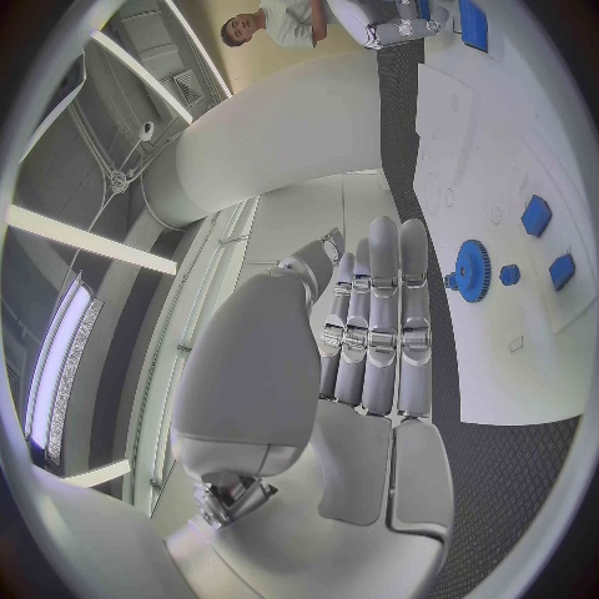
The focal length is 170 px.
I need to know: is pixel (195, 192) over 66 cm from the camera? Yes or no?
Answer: yes
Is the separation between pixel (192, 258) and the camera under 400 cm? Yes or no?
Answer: yes
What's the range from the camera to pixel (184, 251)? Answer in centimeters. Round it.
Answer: 148 cm
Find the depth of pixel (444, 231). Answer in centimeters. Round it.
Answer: 21 cm
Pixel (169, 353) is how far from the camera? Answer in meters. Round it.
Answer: 1.18 m
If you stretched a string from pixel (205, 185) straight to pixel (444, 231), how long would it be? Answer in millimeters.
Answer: 1646 mm
